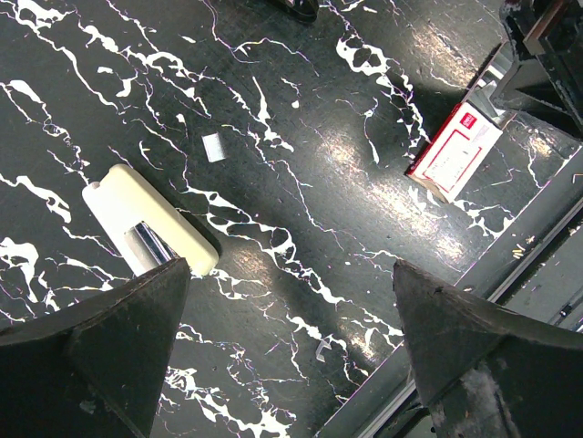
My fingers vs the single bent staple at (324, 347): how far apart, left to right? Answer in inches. 1 in right.
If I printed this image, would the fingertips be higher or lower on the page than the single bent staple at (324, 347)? Higher.
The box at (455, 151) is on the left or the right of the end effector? Right.
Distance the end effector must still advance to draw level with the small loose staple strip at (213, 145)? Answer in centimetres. 14 cm.
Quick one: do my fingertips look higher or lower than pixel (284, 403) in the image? Higher.
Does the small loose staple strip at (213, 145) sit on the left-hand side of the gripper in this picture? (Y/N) Y.
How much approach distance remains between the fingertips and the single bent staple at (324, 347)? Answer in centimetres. 3 cm.
